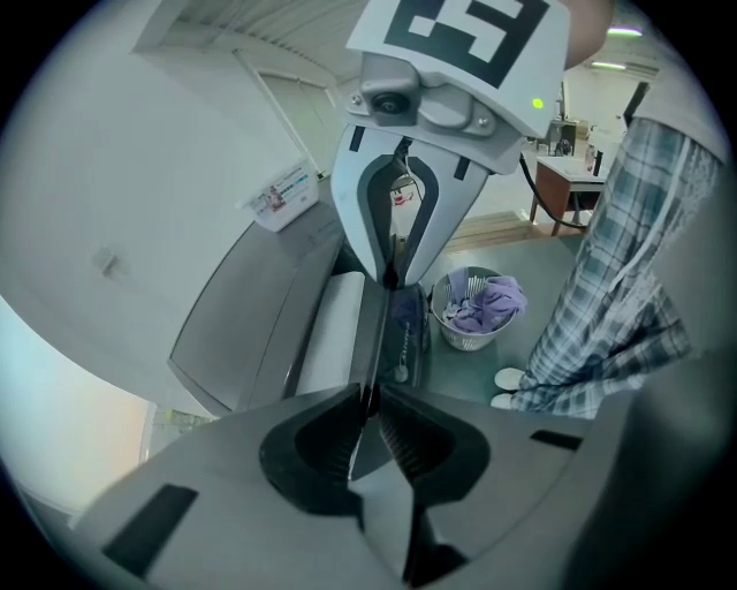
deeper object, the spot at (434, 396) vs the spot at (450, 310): spot at (450, 310)
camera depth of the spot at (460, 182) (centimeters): 9
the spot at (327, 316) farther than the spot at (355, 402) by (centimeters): 5
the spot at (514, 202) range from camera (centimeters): 160
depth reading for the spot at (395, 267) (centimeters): 14
